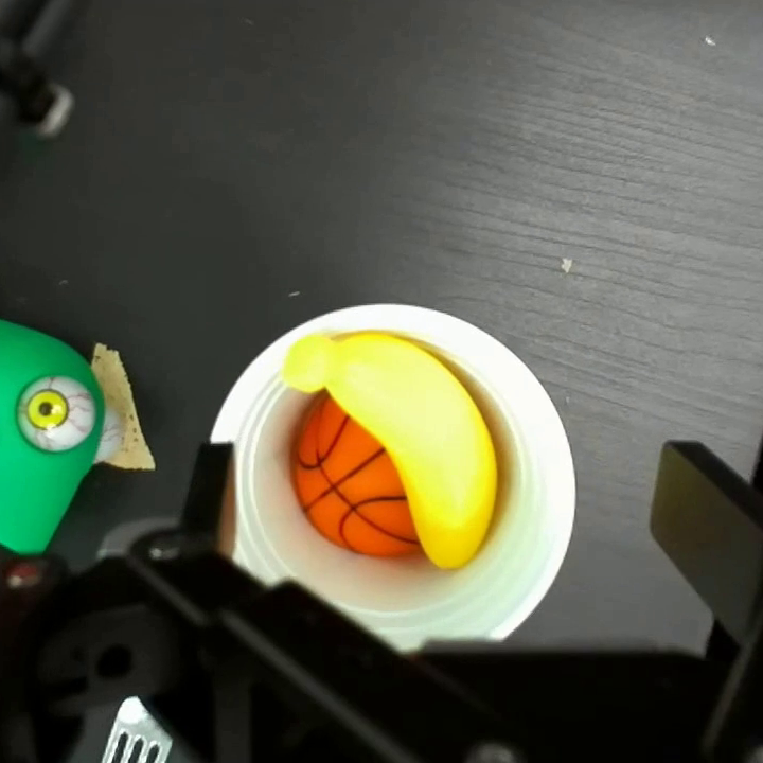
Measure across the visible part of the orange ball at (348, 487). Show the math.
Physical size ≈ 5.5 cm
Endpoints: (309, 409), (382, 555)
Apparent size = √((382 − 309)² + (555 − 409)²) = 163 px
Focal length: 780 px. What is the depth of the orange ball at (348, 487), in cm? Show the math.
Depth = focal length × physical size ÷ apparent size = 780 × 5.5 ÷ 163 = 26.3 cm
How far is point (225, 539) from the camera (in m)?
0.131
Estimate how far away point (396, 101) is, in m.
0.323
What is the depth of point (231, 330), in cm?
33.0
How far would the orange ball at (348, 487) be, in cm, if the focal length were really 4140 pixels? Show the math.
Depth = focal length × physical size ÷ apparent size = 4140 × 5.5 ÷ 163 = 139.7 cm
